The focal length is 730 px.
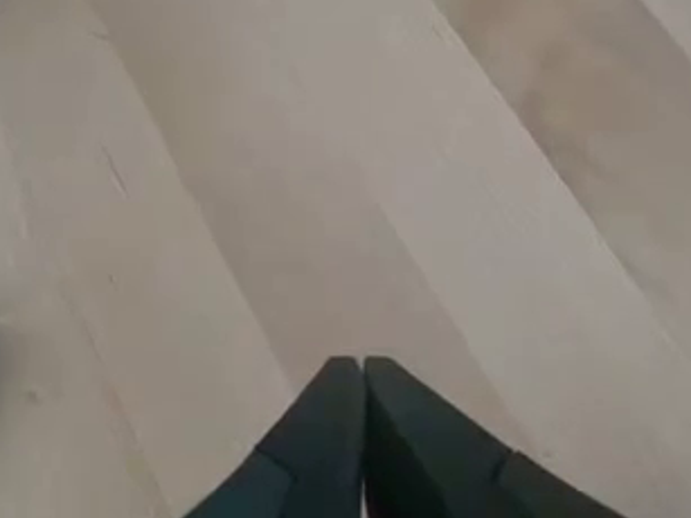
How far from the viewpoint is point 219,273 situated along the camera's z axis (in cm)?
21.3

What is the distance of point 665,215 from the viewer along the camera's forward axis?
20.1 centimetres

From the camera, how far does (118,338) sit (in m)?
0.211

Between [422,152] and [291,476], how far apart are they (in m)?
0.156

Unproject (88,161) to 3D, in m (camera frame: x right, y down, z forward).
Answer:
(-0.082, -0.031, 0.228)

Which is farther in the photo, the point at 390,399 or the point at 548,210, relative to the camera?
the point at 548,210

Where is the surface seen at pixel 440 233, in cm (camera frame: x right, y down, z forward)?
(2.6, -0.7, 20.7)

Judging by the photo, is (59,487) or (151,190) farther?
(151,190)

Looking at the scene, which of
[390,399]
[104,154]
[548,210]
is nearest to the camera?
[390,399]

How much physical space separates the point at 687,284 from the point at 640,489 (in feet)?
0.176

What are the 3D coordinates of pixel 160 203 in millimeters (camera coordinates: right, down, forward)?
(-57, -17, 221)

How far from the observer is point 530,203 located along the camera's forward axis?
0.676 ft

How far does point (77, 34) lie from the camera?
241 mm

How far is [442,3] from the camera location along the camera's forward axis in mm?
226

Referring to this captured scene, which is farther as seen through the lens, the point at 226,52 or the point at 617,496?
the point at 226,52

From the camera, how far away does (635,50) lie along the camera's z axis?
0.701 ft

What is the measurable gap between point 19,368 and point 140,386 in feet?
0.132

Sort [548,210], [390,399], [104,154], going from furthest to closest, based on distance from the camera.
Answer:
[104,154] > [548,210] > [390,399]

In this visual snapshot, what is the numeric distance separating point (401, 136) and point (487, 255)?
1.70 inches

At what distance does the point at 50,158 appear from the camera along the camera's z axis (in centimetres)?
23.0

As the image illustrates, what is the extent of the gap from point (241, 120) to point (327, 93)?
0.027 metres

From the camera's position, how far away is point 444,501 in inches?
2.65

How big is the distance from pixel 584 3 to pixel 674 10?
0.024 metres
